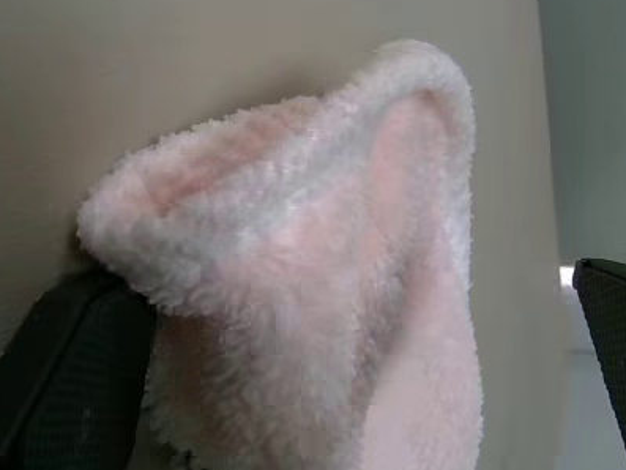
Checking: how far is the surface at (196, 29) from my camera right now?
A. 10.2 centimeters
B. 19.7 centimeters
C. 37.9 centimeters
A.
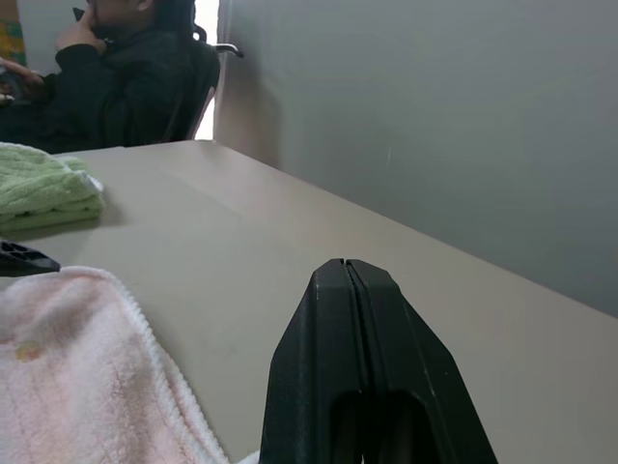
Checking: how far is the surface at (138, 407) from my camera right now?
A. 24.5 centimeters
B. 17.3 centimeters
A.
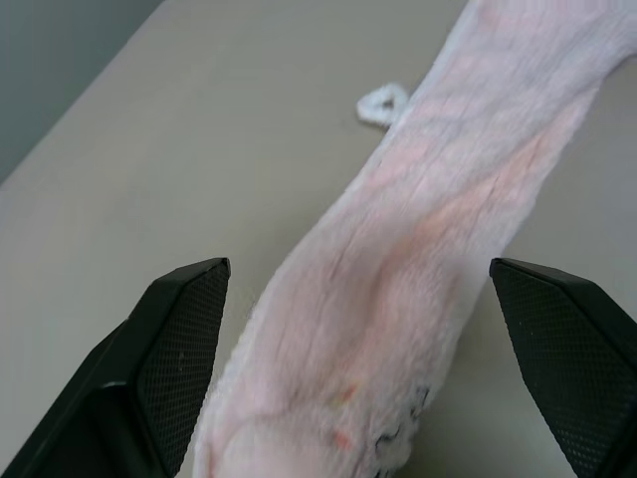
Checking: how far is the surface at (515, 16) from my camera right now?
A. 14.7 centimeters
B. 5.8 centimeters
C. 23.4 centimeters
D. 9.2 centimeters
C.
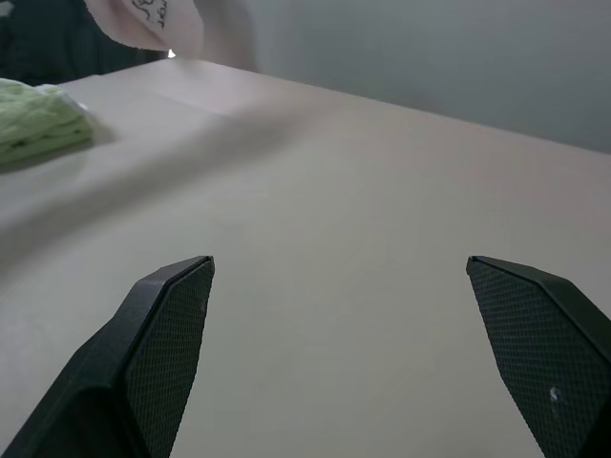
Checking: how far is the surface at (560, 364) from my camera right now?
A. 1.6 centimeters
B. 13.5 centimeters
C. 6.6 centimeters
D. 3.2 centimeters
C.
